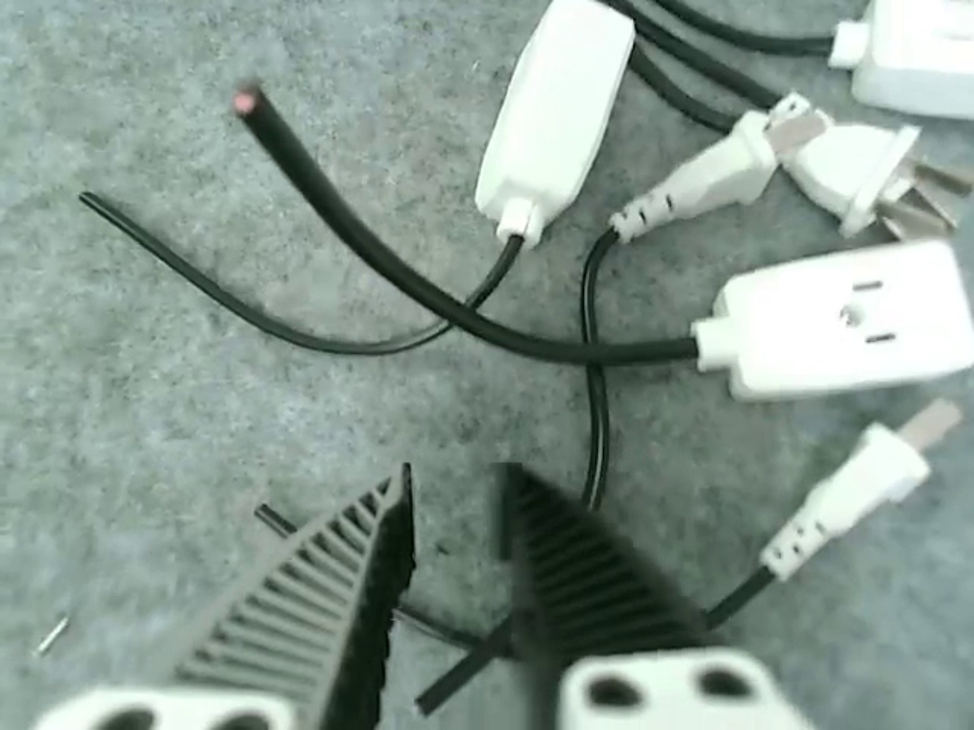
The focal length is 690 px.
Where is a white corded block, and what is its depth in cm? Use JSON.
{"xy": [550, 130], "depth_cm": 15.0}
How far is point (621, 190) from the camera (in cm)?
17.9
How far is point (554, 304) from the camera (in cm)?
17.2
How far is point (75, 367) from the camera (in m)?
0.17
